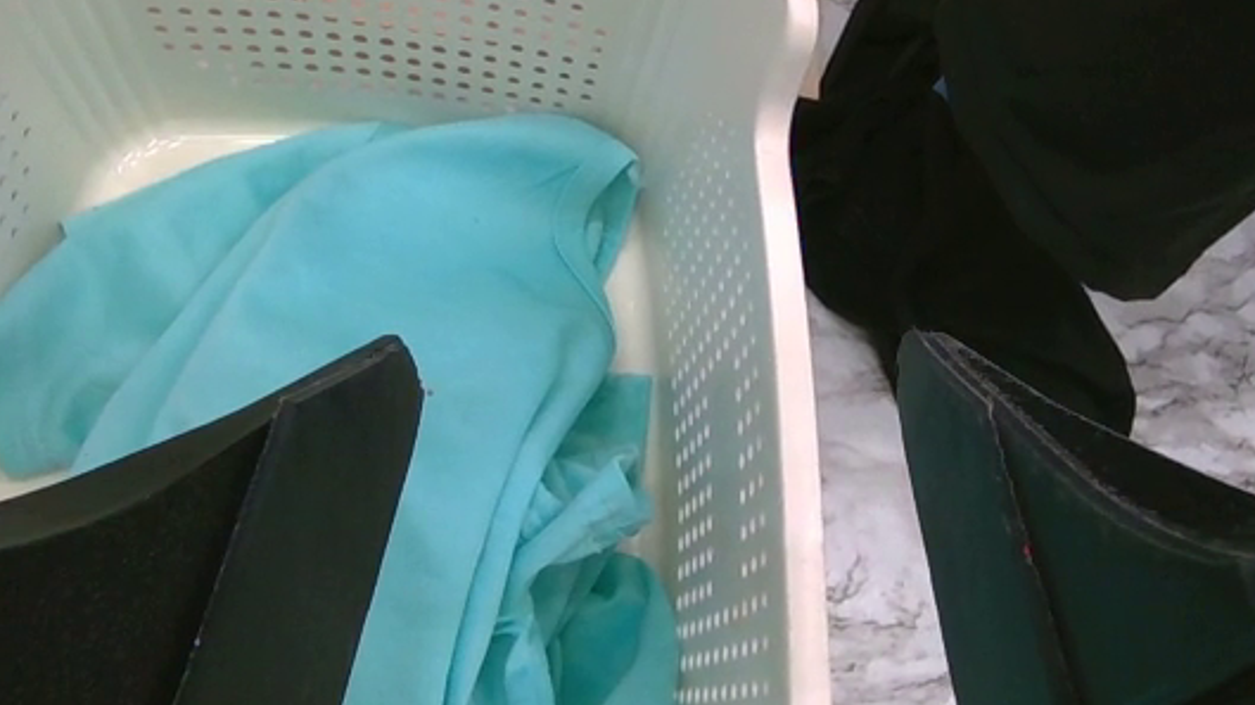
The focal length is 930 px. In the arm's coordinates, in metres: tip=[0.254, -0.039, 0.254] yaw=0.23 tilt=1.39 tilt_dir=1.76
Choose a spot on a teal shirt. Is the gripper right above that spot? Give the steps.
Teal shirt: pixel (385, 276)
Spot straight below the gripper: (561, 537)
Gap right in the image ≈ -0.066 m
Gap up in the image ≈ 0.097 m
Image right, in the arm's axes = (cos(yaw), sin(yaw)) = (cos(0.23), sin(0.23)) = (0.974, 0.228)
Image up, in the arm's axes = (-sin(yaw), cos(yaw)) = (-0.228, 0.974)
Move = gap right * image right + gap up * image up = -0.066 * (0.974, 0.228) + 0.097 * (-0.228, 0.974) = (-0.086, 0.079) m
New position = tip + move = (0.254, -0.039) + (-0.086, 0.079) = (0.168, 0.040) m
Length of the move = sqrt((-0.086)^2 + 0.079^2) = 0.117 m
Lined up (within 0.02 m)? 0.117 >= 0.02, so no
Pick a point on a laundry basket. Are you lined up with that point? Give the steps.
Laundry basket: pixel (743, 129)
Spot straight below the gripper: (561, 537)
Gap right in the image ≈ 0.044 m
Gap up in the image ≈ 0.115 m
Image right, in the arm's axes = (cos(yaw), sin(yaw)) = (cos(0.23), sin(0.23)) = (0.974, 0.228)
Image up, in the arm's axes = (-sin(yaw), cos(yaw)) = (-0.228, 0.974)
Move = gap right * image right + gap up * image up = 0.044 * (0.974, 0.228) + 0.115 * (-0.228, 0.974) = (0.017, 0.122) m
New position = tip + move = (0.254, -0.039) + (0.017, 0.122) = (0.271, 0.083) m
Length of the move = sqrt(0.017^2 + 0.122^2) = 0.123 m
Lined up (within 0.02 m)? 0.123 >= 0.02, so no
